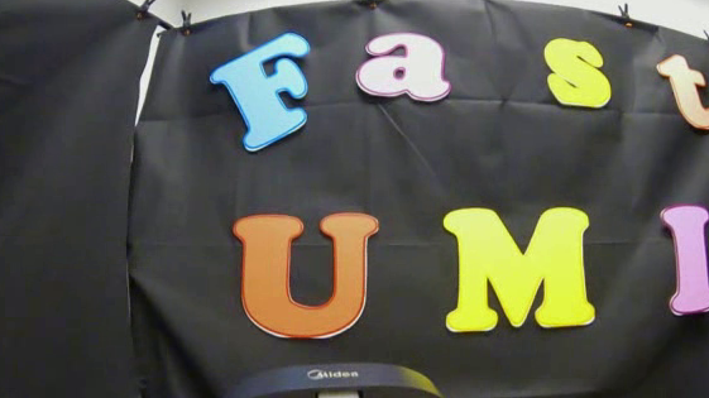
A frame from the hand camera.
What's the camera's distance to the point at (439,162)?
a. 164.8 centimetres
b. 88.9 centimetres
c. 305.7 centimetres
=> b. 88.9 centimetres
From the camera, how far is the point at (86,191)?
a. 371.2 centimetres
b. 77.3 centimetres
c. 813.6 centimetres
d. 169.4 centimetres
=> b. 77.3 centimetres
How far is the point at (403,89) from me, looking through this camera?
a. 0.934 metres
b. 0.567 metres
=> a. 0.934 metres
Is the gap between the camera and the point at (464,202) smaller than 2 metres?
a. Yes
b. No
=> a. Yes
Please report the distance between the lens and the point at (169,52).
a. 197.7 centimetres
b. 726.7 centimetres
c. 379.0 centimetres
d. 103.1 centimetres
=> d. 103.1 centimetres
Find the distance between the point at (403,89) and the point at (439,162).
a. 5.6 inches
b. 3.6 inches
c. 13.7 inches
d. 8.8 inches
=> d. 8.8 inches
